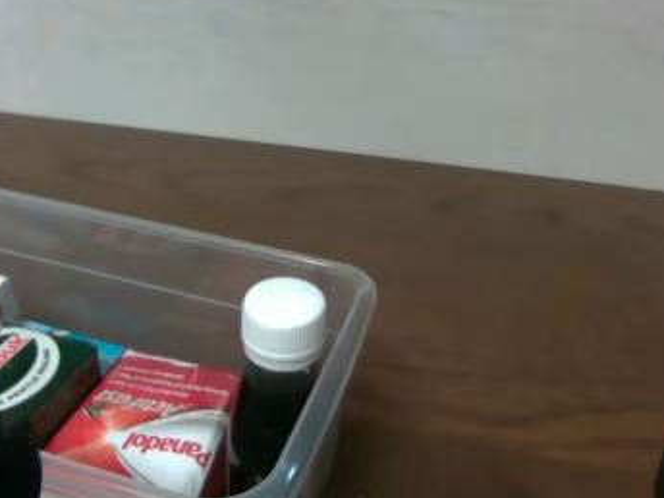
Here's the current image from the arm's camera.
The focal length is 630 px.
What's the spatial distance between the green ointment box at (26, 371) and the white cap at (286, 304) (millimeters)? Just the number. 127
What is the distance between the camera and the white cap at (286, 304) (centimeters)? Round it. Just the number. 22
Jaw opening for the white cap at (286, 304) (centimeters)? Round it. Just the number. 3
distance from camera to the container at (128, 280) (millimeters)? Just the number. 309
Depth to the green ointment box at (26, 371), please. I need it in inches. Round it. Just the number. 10
